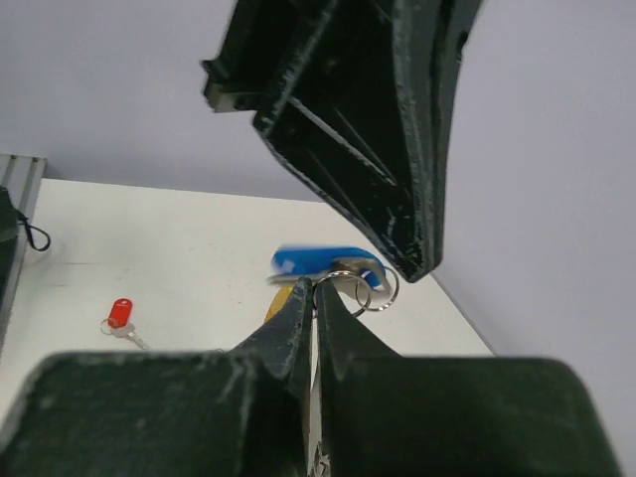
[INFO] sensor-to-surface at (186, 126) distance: 72.8 cm.
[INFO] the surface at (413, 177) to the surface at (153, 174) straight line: 74.2 cm.
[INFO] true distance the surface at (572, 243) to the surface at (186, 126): 69.8 cm.
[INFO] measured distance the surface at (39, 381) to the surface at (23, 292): 54.8 cm.
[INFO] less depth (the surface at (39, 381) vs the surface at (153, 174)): The surface at (39, 381).
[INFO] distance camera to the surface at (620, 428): 54.1 cm.
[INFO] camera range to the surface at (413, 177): 12.9 cm.
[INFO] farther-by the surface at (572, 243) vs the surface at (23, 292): 13.8 cm.
